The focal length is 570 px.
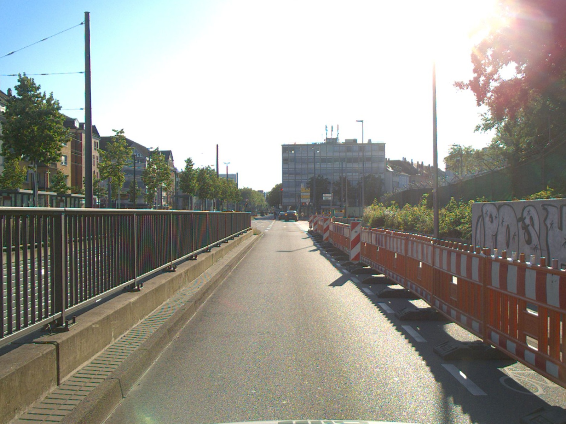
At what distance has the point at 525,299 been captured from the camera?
17.5 ft

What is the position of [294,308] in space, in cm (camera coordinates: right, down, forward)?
(19, 145, 899)

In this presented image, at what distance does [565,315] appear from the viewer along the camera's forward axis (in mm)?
4645

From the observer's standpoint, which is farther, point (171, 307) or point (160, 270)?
point (160, 270)

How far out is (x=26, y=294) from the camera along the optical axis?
4246 millimetres

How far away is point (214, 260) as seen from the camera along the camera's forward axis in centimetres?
1456

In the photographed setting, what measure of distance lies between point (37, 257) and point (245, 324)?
3.71 m

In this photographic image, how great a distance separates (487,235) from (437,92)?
20.4 ft

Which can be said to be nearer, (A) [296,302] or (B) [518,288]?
(B) [518,288]

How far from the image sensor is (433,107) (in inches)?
723

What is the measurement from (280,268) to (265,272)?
1.24m

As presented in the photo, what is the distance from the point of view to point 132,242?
7318 mm

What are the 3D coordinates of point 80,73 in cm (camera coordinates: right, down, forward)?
(-901, -589, 2555)

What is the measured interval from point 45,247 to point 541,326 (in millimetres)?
4286

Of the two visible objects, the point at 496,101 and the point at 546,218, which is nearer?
the point at 546,218

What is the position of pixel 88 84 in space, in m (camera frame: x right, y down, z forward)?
(-8.63, -5.43, 25.56)

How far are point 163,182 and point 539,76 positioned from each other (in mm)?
24939

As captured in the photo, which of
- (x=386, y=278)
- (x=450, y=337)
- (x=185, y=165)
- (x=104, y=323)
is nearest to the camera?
(x=104, y=323)

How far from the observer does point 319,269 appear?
15319 mm

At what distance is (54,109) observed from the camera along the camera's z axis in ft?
63.1

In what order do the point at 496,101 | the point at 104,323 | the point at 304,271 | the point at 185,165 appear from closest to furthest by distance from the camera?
the point at 104,323 → the point at 304,271 → the point at 496,101 → the point at 185,165

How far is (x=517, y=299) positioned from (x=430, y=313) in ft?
9.15

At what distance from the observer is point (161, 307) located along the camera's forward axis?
7.91 m
